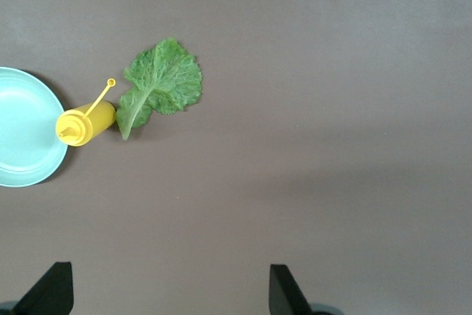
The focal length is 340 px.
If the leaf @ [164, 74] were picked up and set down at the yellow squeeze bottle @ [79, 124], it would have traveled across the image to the left.
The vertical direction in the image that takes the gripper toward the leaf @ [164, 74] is up.
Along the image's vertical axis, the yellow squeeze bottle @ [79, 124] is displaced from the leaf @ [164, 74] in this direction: down.
